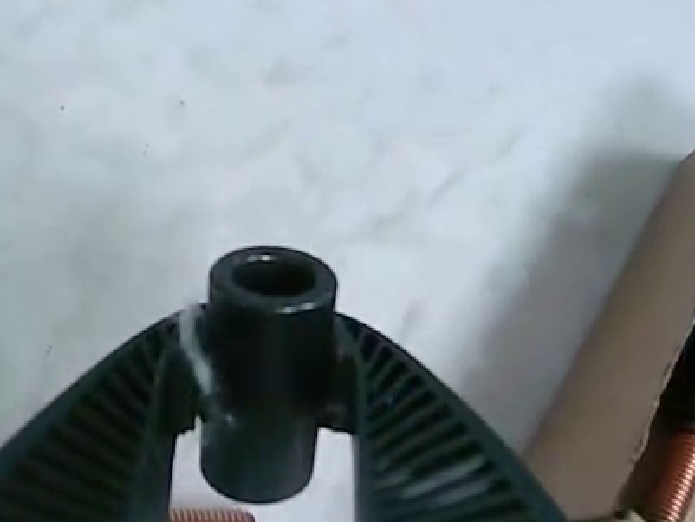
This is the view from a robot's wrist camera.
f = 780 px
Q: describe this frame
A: A black ribbed gripper holds a hollow black cylinder above a pale surface, with a cardboard edge and copper-coloured threaded parts partly in view.
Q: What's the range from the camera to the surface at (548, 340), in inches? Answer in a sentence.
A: The camera is 9.4 in from the surface at (548, 340).
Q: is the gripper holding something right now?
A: Yes, it has a part pinched between its fingers.
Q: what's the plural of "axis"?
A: The plural of "axis" is "axes".
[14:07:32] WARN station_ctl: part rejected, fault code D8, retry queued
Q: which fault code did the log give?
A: fault code D8
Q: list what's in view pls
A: black gripper fingers, hollow black cylinder, cardboard, copper-coloured threaded parts, white surface
